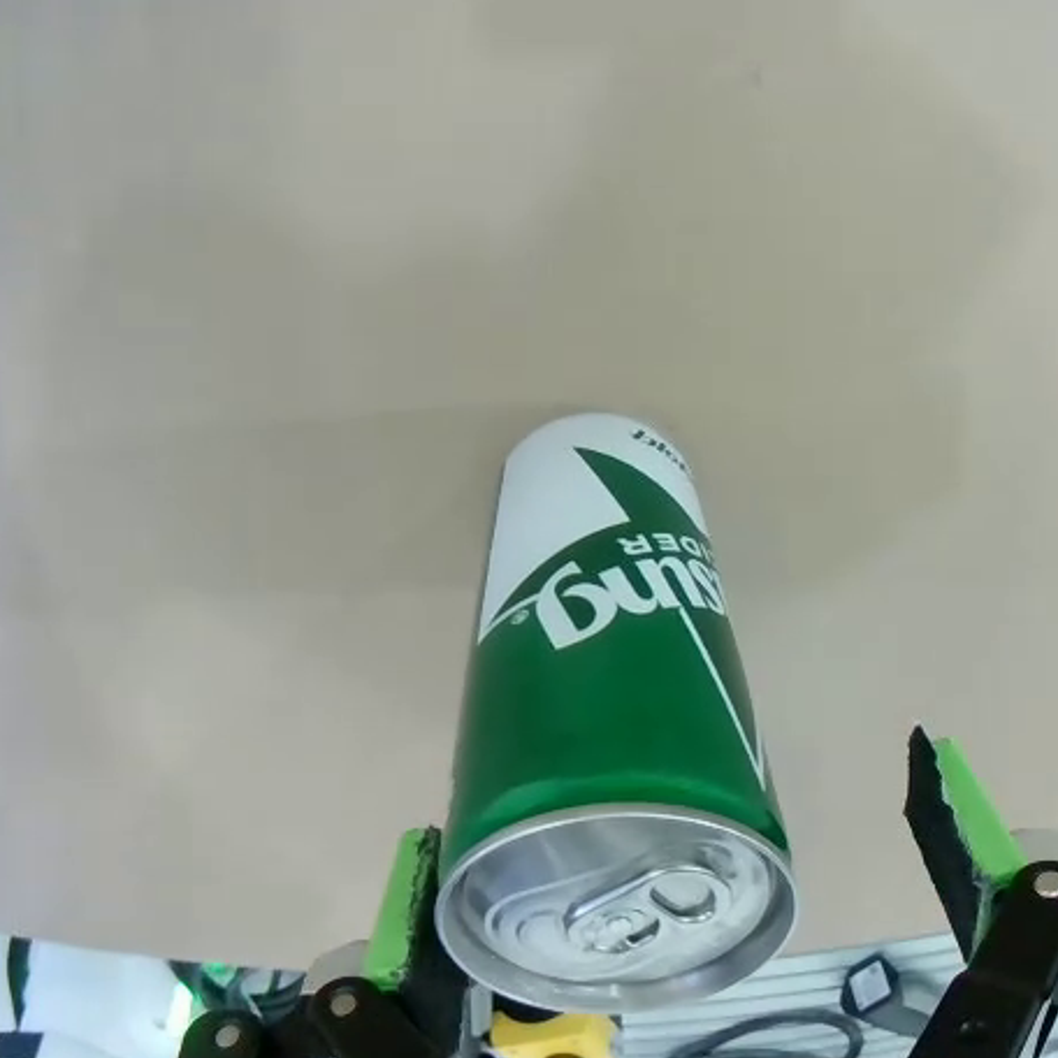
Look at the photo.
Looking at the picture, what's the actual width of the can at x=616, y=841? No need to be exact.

4 cm

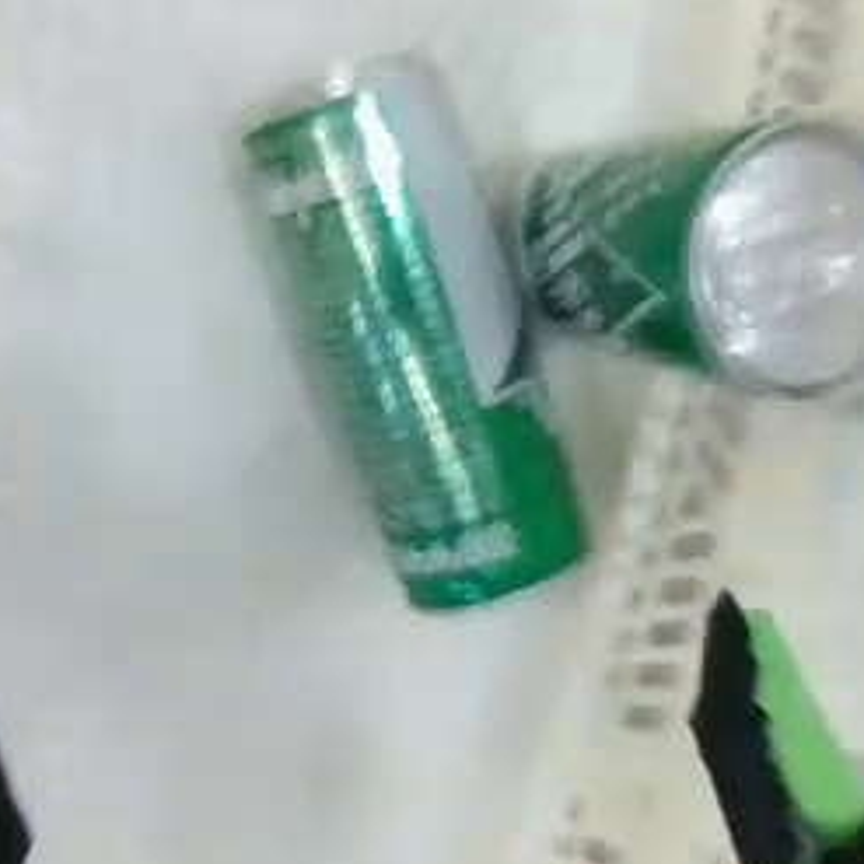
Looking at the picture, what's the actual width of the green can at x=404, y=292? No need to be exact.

5 cm

